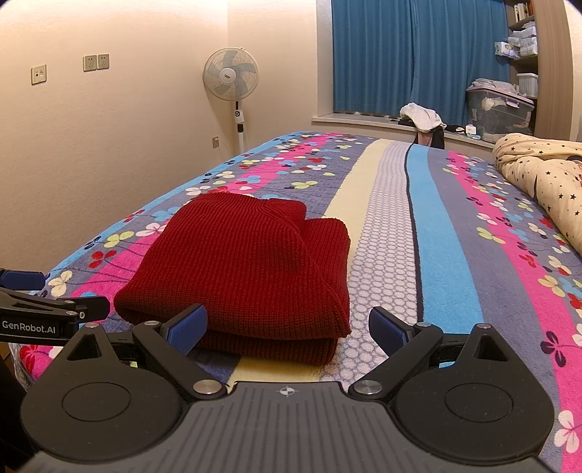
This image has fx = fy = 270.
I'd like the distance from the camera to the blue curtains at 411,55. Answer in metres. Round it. It's roughly 1.92 m from the lens.
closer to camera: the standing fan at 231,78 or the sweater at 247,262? Should be the sweater.
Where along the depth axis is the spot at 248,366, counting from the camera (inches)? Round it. That's 10 in.
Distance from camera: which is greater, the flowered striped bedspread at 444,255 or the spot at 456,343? The flowered striped bedspread at 444,255 is deeper.
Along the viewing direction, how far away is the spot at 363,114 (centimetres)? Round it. Looks like 242 cm.
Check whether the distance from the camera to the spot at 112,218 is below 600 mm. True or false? false
